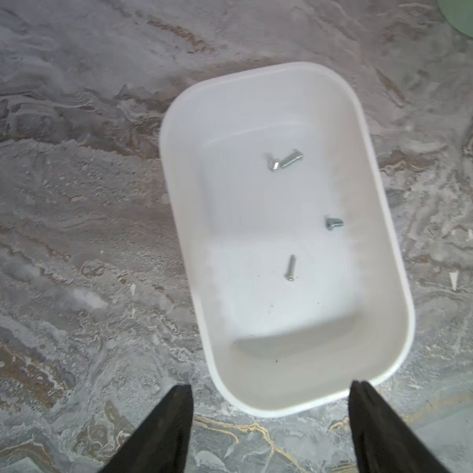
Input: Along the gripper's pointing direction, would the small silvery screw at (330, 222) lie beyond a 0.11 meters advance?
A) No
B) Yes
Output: B
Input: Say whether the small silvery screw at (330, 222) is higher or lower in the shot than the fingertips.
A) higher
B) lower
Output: A
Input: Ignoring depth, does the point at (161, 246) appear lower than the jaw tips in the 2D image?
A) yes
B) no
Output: B
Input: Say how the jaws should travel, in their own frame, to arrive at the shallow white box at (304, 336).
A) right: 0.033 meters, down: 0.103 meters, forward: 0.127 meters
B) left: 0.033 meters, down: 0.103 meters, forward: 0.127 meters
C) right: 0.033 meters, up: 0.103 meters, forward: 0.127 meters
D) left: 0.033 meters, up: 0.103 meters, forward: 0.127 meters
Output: A
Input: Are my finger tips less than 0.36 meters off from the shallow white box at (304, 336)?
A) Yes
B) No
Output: A
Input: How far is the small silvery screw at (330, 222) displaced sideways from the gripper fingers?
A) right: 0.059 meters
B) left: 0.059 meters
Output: A
